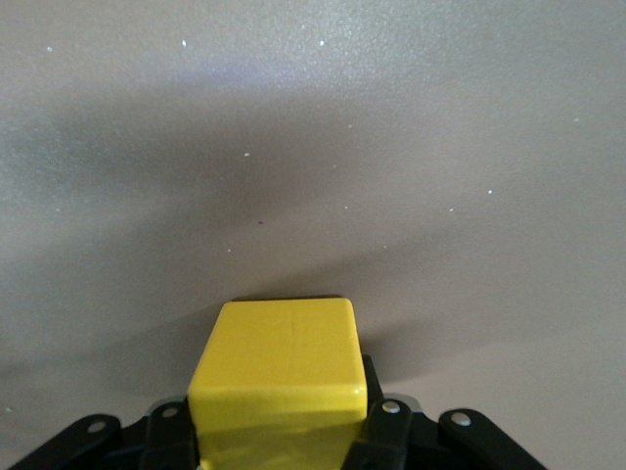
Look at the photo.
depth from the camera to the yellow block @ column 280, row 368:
0.12 m
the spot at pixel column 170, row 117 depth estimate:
0.12 m
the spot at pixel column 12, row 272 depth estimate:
0.14 m
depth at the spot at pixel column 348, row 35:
0.12 m
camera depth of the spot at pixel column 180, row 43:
0.12 m
